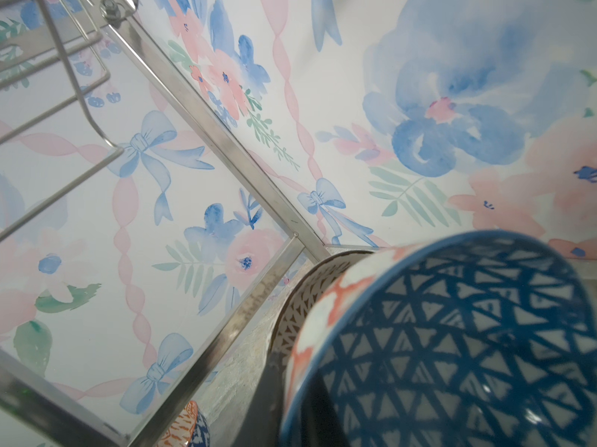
Looking at this photo, is pixel (205, 238) or pixel (243, 373) farther from where the picture was taken?
Pixel (205, 238).

At what distance from the camera does pixel (157, 22) appear?
42cm.

Pixel (61, 352) vs pixel (473, 36), which is nearer the lens?
Pixel (473, 36).

Range to pixel (136, 363)?
45cm.

Please tell me the depth of pixel (56, 377) as seen from the camera.
40cm.

